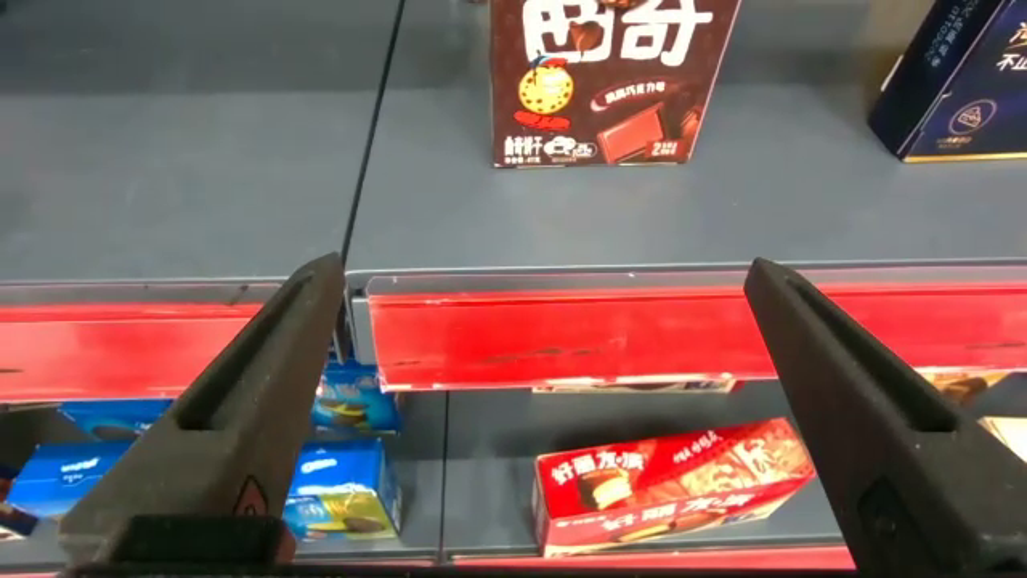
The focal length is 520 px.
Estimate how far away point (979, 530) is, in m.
0.061
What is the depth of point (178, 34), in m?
0.315
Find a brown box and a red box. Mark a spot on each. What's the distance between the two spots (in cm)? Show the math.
Brown box: pixel (604, 69), depth ≈ 20.2 cm
Red box: pixel (639, 490), depth ≈ 43.9 cm
Difference in the image plane ≈ 26.6 cm
Depth difference = 43.9 − 20.2 = 23.7 cm
Distance = √(difference in the image plane² + depth difference²) = √(26.6² + 23.7²) = 35.6 cm
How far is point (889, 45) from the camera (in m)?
0.305
